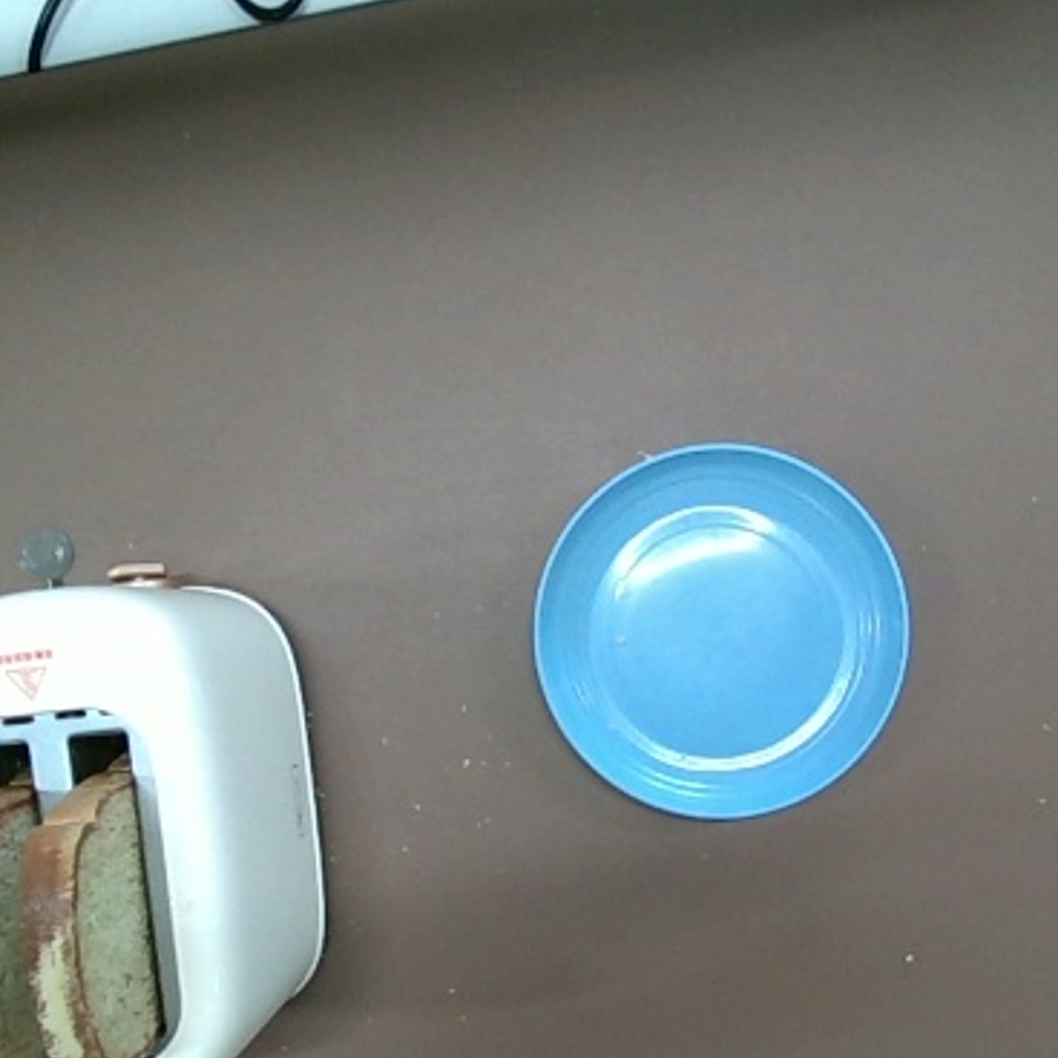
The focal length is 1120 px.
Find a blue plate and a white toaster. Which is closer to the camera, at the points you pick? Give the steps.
Blue plate: pixel (725, 593), depth ≈ 60.5 cm
White toaster: pixel (67, 679), depth ≈ 45.2 cm
Depths: 45.2 < 60.5
Closer to the camera: white toaster
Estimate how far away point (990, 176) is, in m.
0.604
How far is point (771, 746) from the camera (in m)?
0.608
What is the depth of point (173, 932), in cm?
45.5
